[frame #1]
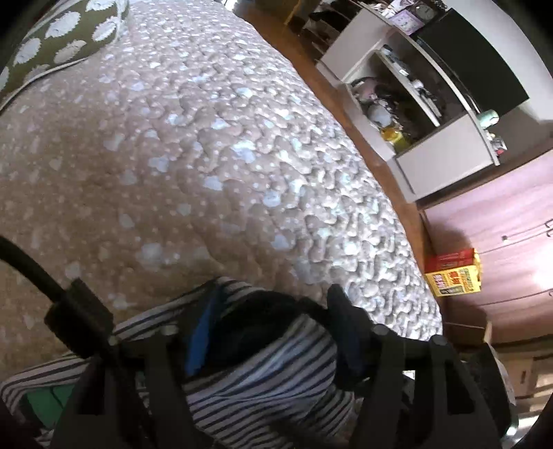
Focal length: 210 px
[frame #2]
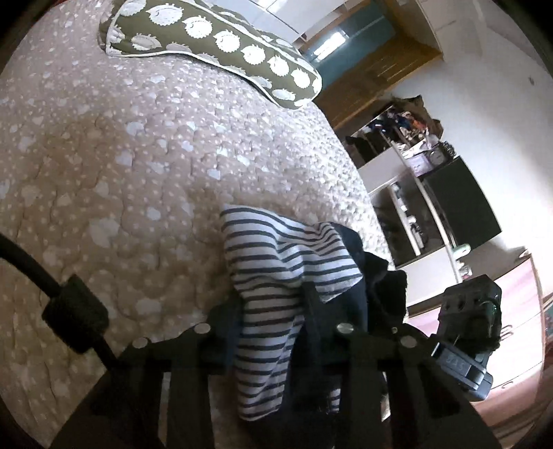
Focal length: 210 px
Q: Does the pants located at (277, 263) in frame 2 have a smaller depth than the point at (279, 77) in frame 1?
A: yes
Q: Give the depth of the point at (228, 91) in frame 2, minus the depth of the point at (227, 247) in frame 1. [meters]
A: 0.125
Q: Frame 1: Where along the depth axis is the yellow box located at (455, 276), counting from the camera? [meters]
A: 0.909
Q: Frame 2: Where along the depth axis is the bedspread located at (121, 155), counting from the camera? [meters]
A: 0.112
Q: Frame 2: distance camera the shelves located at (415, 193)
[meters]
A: 1.414
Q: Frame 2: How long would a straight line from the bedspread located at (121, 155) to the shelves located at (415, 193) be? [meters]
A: 1.806
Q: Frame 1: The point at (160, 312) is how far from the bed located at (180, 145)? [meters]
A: 0.109
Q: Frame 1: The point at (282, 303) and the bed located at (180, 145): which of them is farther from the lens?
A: bed located at (180, 145)
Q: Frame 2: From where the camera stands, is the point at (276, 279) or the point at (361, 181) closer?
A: point at (276, 279)
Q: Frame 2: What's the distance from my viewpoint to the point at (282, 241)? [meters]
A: 0.132
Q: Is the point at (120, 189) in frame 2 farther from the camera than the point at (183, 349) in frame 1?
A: yes
